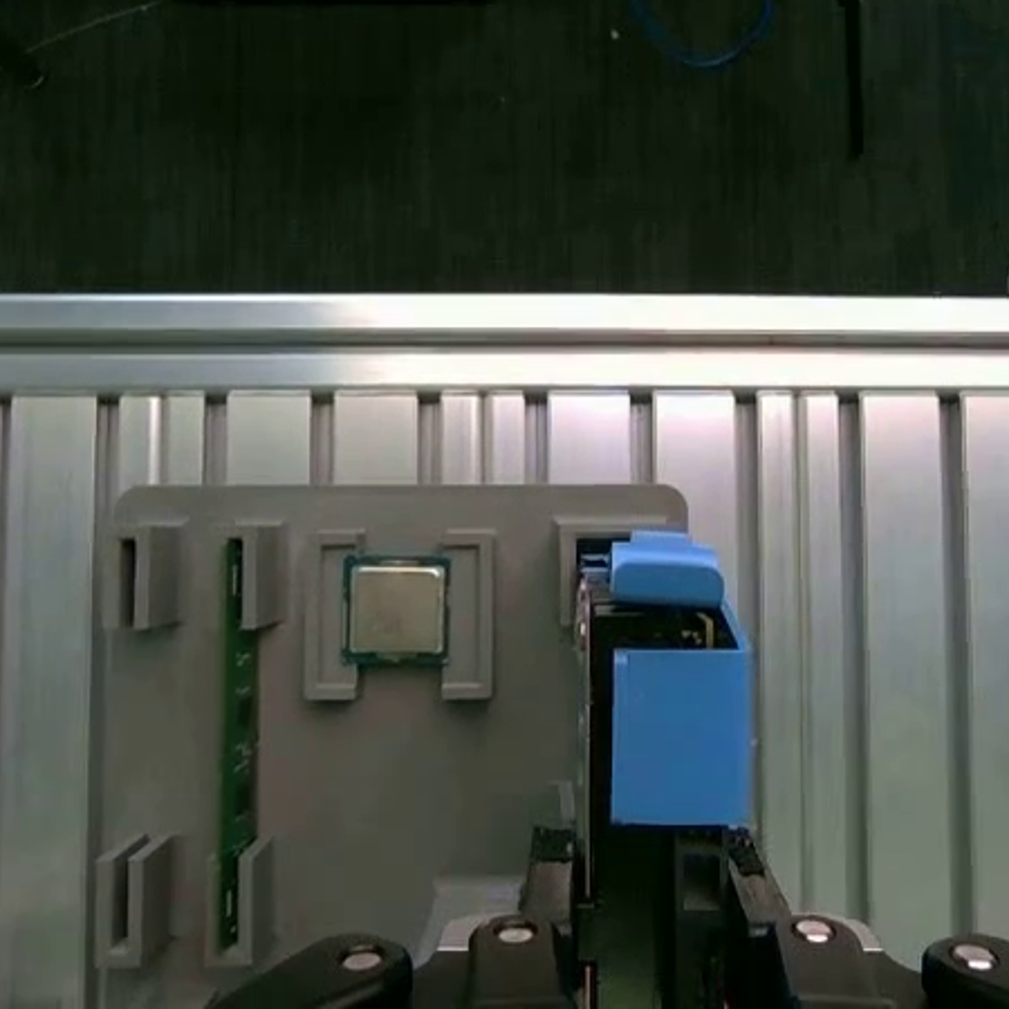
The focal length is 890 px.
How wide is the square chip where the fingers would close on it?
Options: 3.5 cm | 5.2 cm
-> 3.5 cm
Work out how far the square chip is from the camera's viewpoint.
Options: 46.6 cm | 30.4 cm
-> 30.4 cm
